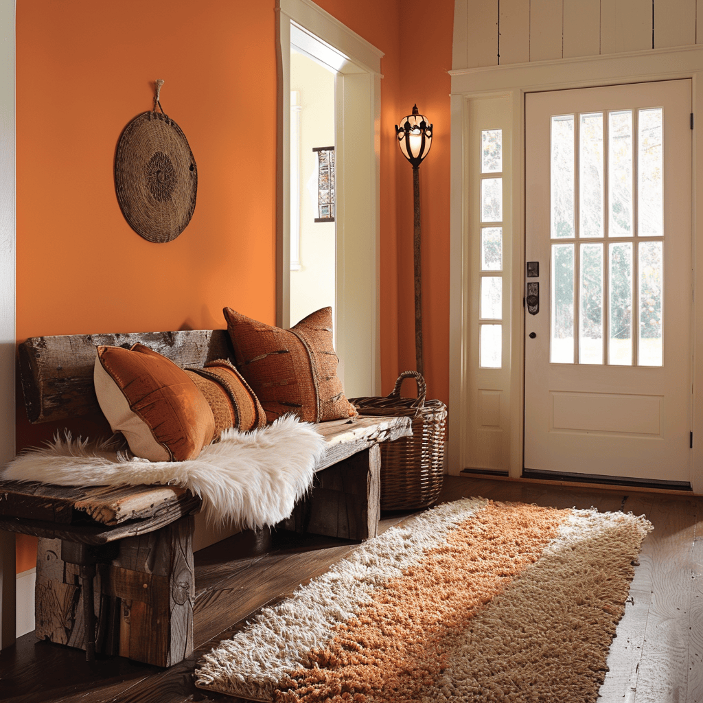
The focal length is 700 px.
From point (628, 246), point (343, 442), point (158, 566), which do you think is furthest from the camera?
point (628, 246)

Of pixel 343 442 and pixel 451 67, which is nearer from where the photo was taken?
pixel 343 442

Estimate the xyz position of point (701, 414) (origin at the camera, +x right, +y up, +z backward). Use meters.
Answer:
(1.74, -0.31, -3.47)

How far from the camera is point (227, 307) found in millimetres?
2529

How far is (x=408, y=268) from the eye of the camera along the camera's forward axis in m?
4.12

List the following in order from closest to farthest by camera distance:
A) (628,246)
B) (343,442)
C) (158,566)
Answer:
(158,566) → (343,442) → (628,246)

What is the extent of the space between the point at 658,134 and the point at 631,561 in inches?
87.7

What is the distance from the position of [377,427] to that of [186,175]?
1129mm

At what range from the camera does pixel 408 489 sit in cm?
306

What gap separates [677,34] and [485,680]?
3.26 m

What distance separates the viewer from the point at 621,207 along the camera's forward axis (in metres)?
3.60

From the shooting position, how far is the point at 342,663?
65.9 inches

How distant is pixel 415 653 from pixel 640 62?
313cm

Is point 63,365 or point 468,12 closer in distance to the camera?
point 63,365

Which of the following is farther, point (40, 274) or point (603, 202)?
point (603, 202)

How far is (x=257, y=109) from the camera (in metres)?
2.83

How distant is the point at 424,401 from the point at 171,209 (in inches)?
57.8

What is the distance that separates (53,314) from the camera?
1.95 metres

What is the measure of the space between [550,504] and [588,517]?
0.96 ft

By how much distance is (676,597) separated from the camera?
213cm

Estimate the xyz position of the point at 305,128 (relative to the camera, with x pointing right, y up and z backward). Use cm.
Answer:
(-33, 161, -501)

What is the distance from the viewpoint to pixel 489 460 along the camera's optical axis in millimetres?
3934

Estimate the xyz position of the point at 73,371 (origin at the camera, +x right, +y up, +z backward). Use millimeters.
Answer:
(-754, -55, -1888)
